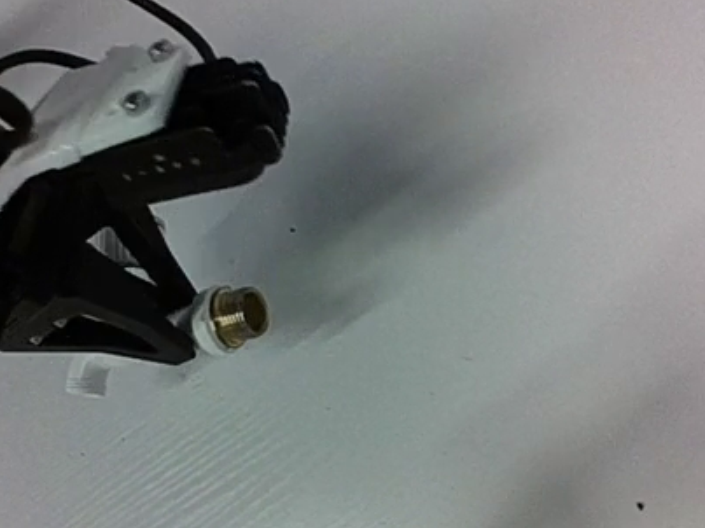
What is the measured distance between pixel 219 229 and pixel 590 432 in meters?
0.232

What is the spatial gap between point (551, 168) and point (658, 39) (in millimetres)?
128

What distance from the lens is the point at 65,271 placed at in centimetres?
17.2

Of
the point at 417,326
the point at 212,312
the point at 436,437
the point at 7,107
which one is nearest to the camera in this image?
the point at 7,107

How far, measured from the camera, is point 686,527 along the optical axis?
9.37 inches

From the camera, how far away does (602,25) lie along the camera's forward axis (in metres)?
0.348

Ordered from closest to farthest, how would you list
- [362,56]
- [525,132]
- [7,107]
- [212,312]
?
[7,107]
[212,312]
[525,132]
[362,56]

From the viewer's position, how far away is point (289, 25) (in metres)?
0.399

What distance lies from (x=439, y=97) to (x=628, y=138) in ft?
0.374

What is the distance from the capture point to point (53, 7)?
1.578 feet

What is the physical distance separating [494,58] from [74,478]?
1.172 feet

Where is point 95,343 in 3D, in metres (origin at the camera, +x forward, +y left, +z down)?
(0.216, 0.099, 0.030)

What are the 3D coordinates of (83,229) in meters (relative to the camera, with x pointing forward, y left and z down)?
(0.182, 0.087, -0.012)

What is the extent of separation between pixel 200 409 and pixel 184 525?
0.208 ft

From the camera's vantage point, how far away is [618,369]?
0.273 metres

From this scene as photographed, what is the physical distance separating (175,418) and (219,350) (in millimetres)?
105

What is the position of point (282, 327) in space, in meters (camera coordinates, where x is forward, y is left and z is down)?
(0.318, 0.037, 0.034)

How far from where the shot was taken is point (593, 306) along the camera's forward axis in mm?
287

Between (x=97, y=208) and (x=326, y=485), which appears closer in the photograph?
(x=97, y=208)

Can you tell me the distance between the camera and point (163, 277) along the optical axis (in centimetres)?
22.7

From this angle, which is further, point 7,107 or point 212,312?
point 212,312

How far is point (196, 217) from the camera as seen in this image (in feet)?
1.166

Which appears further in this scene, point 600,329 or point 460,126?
point 460,126
